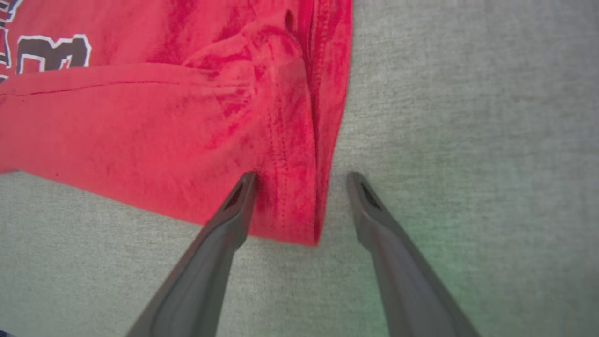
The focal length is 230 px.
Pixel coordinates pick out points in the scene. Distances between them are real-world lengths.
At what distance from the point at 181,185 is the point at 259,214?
1.64 inches

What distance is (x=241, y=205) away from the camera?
0.279ft

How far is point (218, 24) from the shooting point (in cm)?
10.7

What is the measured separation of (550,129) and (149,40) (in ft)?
0.598

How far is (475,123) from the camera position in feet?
0.283

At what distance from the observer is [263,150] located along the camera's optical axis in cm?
10.3

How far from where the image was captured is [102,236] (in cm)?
13.0

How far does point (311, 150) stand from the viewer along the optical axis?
0.098m

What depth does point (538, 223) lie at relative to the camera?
8.1 centimetres

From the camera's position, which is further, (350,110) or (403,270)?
(350,110)

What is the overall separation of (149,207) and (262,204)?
6.4 cm

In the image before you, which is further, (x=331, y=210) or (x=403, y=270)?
(x=331, y=210)

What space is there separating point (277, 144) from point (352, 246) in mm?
54

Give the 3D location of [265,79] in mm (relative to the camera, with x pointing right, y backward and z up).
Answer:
(-14, -98, 37)

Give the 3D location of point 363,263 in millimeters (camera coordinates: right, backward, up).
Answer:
(28, -96, -41)

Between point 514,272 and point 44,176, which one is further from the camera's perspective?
point 44,176

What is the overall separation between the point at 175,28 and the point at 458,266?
0.167 metres

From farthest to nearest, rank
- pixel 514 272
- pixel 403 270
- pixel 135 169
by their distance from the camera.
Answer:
pixel 135 169 > pixel 514 272 > pixel 403 270

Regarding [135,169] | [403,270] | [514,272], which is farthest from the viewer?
[135,169]

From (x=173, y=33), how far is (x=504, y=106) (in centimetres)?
15.0

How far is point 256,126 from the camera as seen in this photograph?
10.1 cm

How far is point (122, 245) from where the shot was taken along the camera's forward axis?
0.126 m

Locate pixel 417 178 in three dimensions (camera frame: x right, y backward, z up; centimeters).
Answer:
(4.8, -9.1, -0.5)
